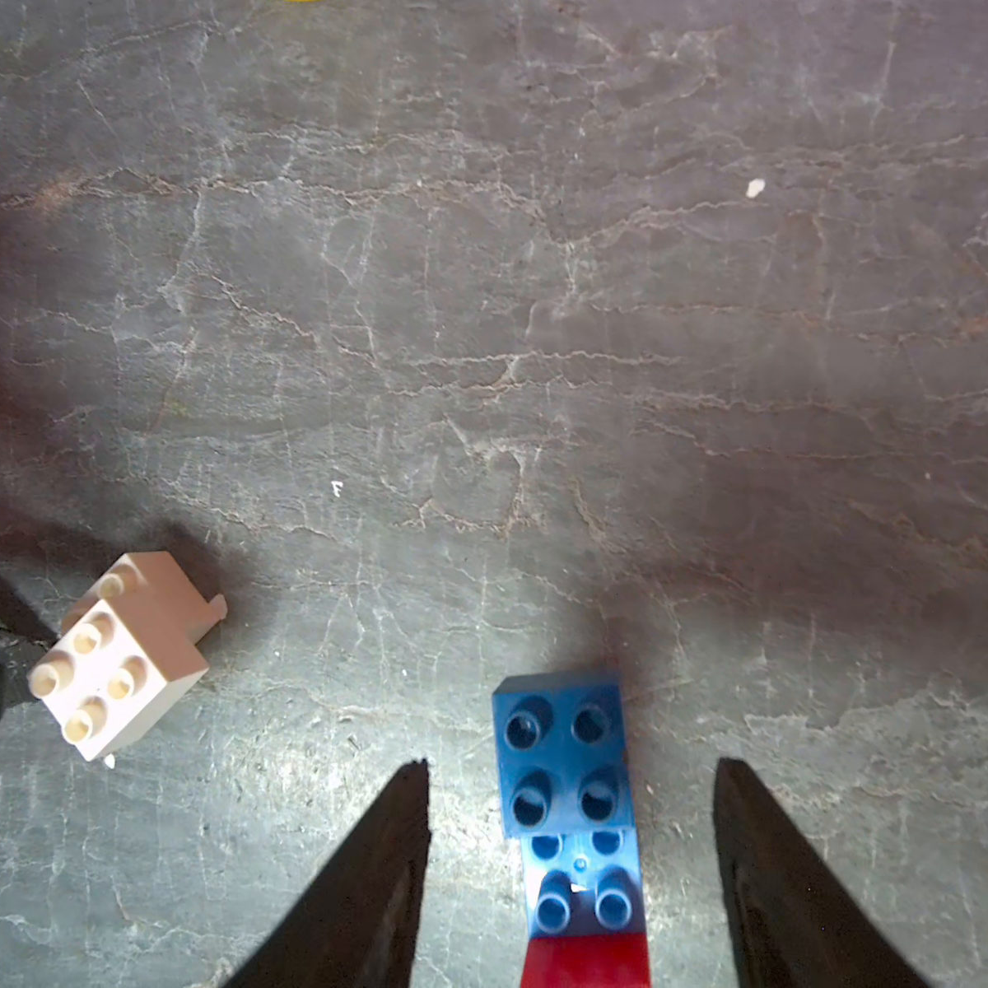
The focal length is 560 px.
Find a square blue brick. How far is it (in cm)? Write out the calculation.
Location: (554, 711)
Opposite edges: (497, 759), (625, 747)
Size in pixels = √((625 − 497)² + (759 − 747)²) = 129 px
True size ≈ 3.1 cm
Depth = focal length × true size ÷ size in pixels = 560 × 3.1 ÷ 129 = 13.5 cm
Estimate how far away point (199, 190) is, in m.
0.216
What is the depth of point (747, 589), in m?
0.190
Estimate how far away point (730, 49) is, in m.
0.206
